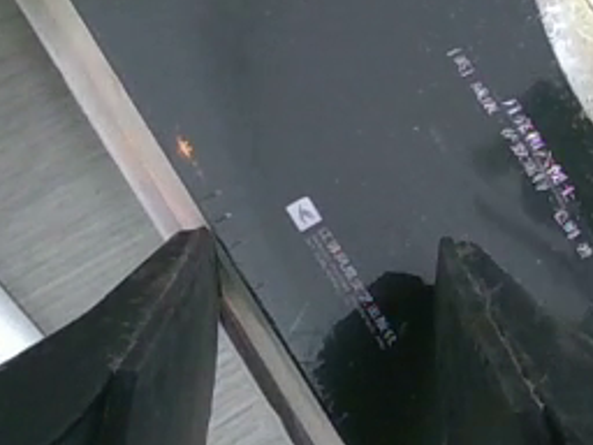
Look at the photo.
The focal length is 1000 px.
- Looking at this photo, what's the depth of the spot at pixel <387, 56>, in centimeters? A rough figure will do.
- 17 centimeters
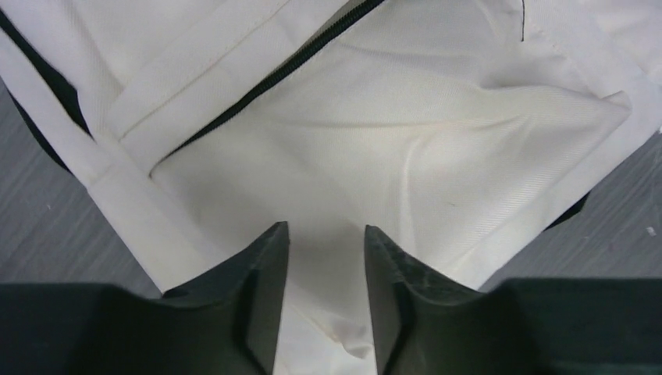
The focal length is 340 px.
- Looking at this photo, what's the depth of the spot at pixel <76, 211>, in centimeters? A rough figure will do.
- 25 centimeters
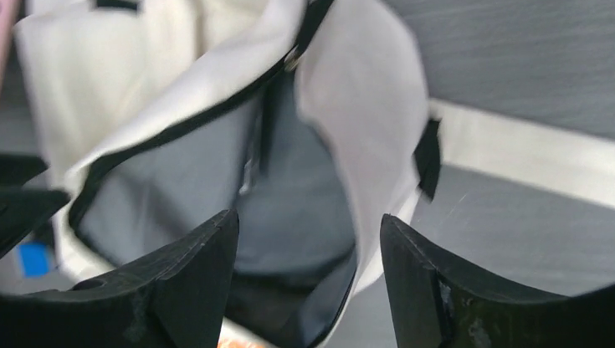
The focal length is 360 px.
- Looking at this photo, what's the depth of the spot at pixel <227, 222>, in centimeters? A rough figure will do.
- 13 centimeters
